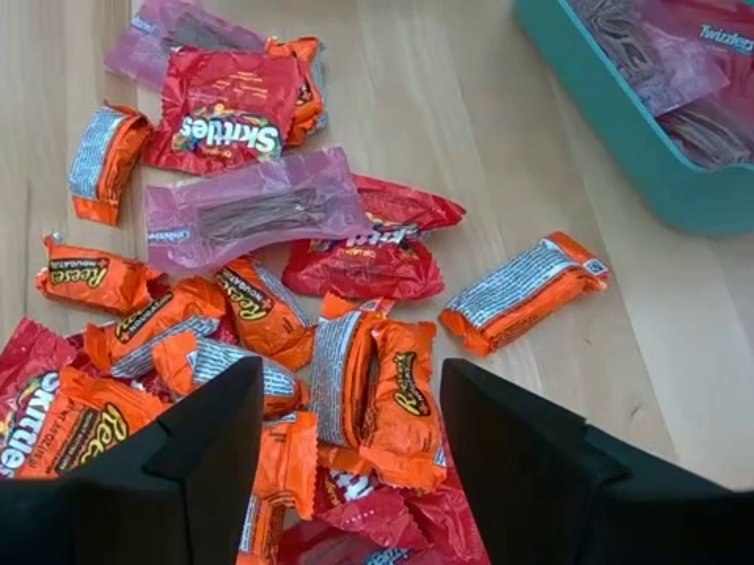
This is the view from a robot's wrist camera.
> Sorting the image centre and the orange candy wrapper located at (x=558, y=272) by x descending, which comes first, the centre or the object?
1: the object 2: the centre
1
> Moving the teal bowl located at (x=739, y=198) which way, left or right, would make it more off-centre in the picture?
1: right 2: left
1
